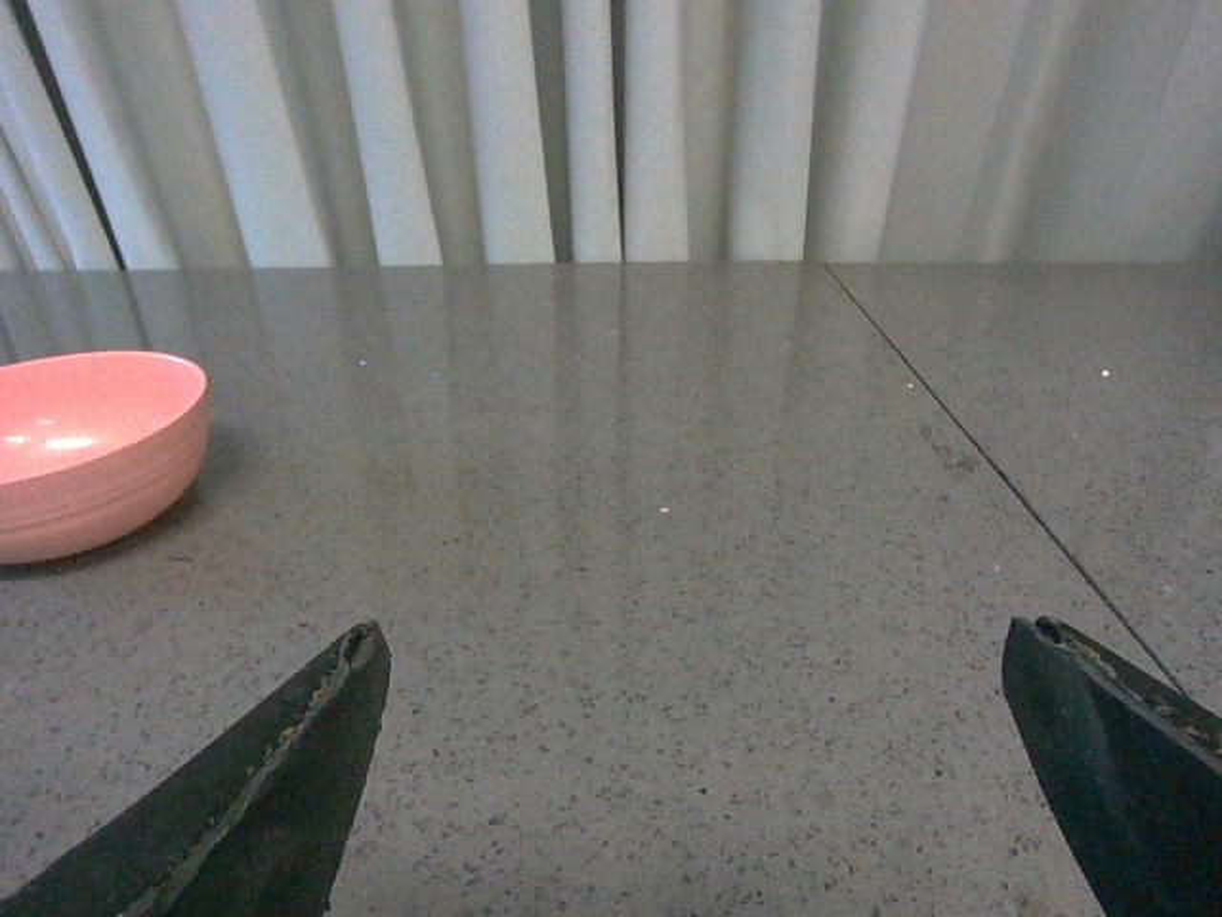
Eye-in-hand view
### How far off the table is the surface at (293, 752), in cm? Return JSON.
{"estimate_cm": 13.2}

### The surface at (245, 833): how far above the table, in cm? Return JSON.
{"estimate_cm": 13.1}

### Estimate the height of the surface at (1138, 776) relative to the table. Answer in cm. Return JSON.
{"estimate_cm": 12.7}

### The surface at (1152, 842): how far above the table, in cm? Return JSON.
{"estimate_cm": 12.2}

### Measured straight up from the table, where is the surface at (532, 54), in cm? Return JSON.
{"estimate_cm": 17.3}

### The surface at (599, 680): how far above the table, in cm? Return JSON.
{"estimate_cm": 0.0}

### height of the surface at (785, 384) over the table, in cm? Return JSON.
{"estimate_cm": 0.0}

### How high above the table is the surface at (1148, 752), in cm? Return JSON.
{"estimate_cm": 13.0}

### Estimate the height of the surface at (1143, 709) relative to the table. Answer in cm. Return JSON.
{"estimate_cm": 13.3}

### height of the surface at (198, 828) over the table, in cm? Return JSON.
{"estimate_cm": 13.5}

